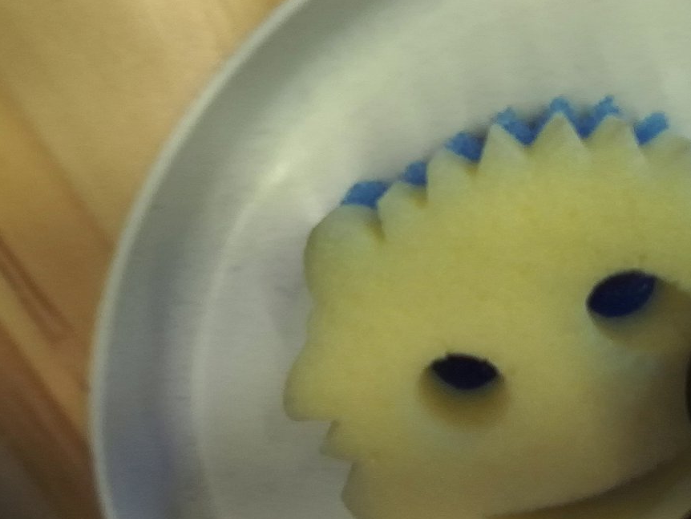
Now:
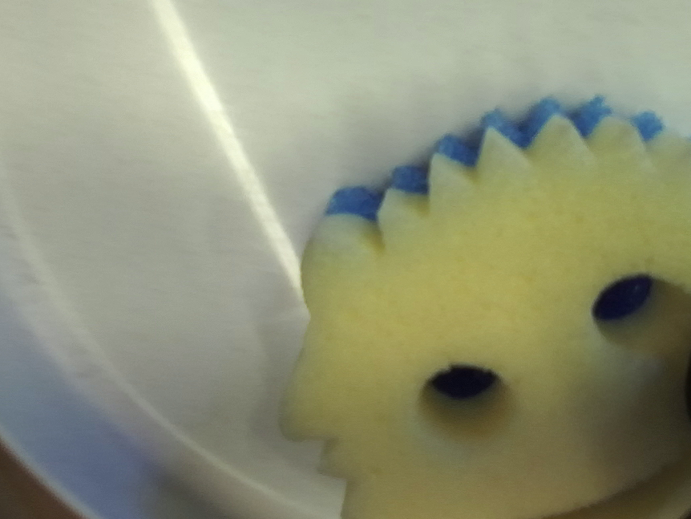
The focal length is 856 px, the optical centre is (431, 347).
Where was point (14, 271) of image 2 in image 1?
out of view
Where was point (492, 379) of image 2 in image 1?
moved
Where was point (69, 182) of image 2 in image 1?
[264, 483]
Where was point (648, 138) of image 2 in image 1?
moved
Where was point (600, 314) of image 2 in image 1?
moved
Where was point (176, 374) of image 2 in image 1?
out of view
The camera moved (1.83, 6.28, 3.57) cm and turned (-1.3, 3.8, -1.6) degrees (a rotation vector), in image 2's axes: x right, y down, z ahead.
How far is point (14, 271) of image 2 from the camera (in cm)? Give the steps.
In image 1: out of view, so can't triangulate
Depth by eye ≈ 18.5 cm
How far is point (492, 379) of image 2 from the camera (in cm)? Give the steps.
In image 1: it moved, so can't triangulate
Depth by eye ≈ 17.1 cm
